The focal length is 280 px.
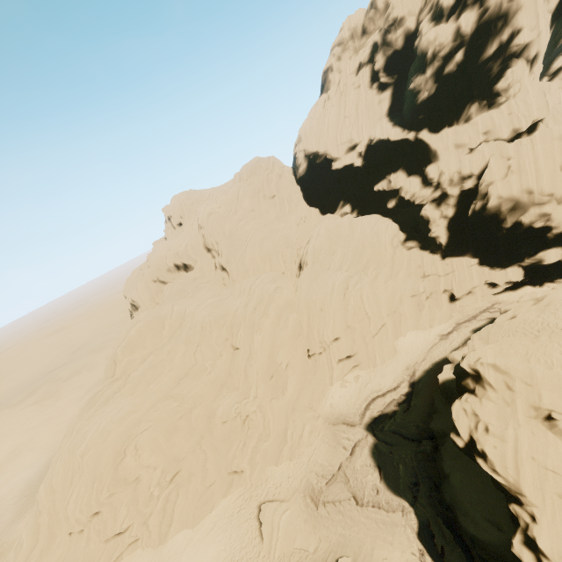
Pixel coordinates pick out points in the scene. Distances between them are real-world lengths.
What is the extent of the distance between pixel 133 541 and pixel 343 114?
5741cm

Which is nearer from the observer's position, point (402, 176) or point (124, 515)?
point (124, 515)

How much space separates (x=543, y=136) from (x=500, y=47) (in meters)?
9.84

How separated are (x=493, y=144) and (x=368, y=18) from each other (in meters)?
29.7

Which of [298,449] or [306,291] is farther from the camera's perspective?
[306,291]

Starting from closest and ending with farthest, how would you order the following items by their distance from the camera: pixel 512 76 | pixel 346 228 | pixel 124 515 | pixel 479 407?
pixel 479 407 → pixel 124 515 → pixel 512 76 → pixel 346 228

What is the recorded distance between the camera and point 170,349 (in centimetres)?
3167

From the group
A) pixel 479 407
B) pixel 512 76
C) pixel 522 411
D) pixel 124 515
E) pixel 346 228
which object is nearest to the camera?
pixel 522 411

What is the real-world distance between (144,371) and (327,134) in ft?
141

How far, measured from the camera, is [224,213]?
159ft

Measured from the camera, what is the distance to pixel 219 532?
23828mm

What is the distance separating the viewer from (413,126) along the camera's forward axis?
3603 cm

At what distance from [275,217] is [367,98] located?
74.6 ft

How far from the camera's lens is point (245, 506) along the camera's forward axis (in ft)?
82.0

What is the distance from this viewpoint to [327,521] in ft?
70.1

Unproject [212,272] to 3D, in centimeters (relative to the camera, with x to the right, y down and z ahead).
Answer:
(-1126, -138, 4650)

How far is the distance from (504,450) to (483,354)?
4.51m

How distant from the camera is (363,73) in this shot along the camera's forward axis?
4259cm

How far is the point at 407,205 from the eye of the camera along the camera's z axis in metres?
39.5

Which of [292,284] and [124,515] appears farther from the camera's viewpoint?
[292,284]

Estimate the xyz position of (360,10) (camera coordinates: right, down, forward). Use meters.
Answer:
(12.41, -42.30, 43.88)

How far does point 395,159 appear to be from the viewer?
40.1 m

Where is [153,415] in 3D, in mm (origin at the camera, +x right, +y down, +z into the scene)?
(-11872, 12524, 26109)
